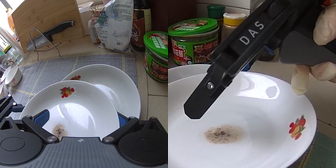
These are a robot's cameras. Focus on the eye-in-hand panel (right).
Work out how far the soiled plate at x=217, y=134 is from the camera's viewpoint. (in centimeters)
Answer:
16.8 centimeters
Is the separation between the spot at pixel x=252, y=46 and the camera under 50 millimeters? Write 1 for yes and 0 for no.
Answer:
0
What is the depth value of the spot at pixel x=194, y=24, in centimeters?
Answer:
37.0 centimeters
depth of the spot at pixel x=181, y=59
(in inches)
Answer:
14.1 inches
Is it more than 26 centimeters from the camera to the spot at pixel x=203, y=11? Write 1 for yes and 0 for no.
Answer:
1
